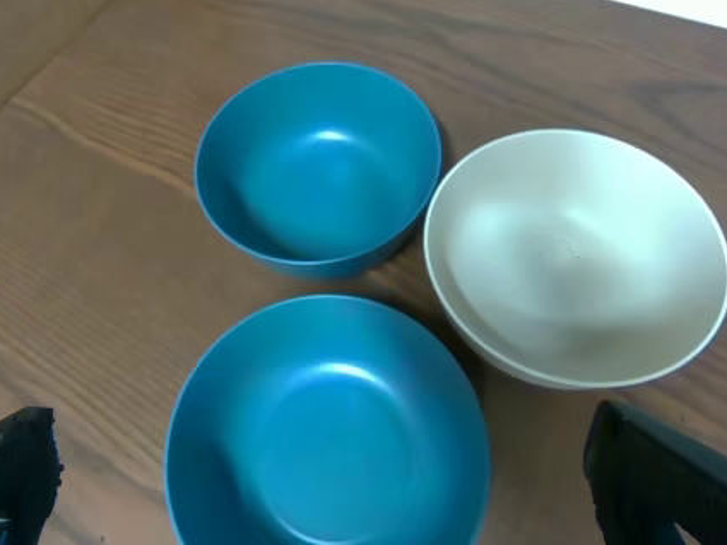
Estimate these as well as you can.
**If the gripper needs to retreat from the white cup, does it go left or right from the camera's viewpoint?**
left

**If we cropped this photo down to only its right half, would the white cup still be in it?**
yes

